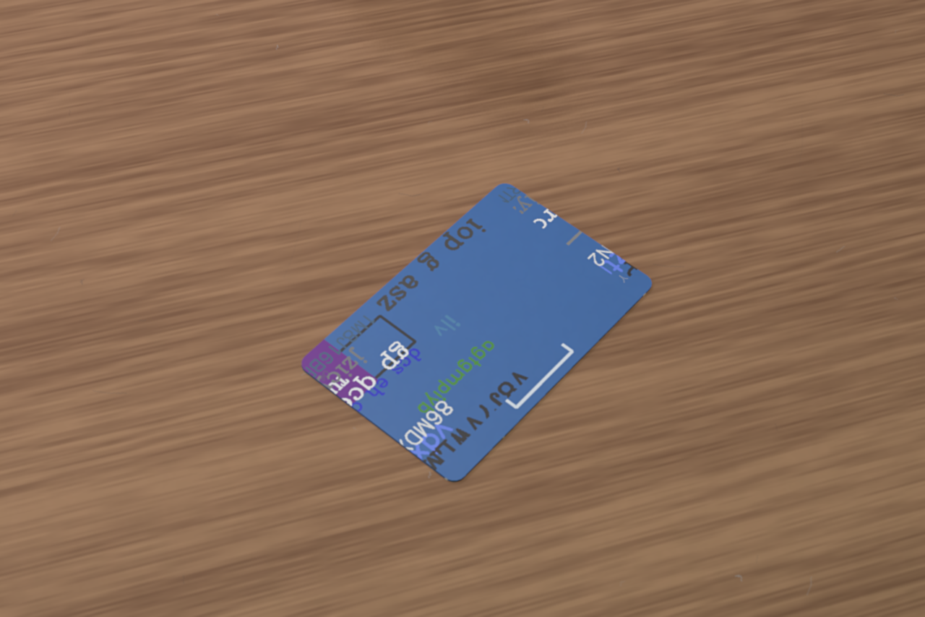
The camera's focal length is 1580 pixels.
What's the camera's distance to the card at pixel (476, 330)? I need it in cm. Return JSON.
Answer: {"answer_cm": 41.9}
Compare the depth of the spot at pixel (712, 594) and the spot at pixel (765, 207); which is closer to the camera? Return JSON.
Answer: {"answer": "spot at pixel (712, 594)"}
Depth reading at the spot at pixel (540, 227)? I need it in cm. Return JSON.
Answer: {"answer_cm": 44.1}
